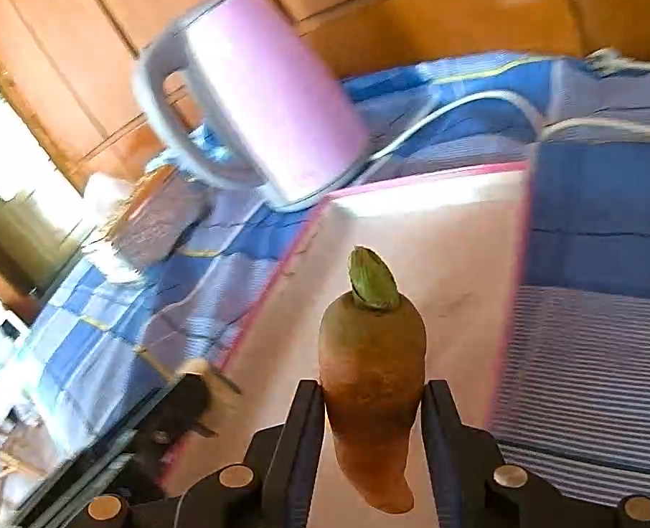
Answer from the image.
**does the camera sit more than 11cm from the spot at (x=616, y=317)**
Yes.

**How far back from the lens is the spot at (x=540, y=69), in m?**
0.407m.

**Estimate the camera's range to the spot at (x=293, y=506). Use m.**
0.075m.

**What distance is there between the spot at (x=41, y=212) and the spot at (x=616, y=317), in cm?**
434.4cm.

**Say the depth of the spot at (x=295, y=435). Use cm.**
9.2cm.

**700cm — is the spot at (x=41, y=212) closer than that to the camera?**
Yes.

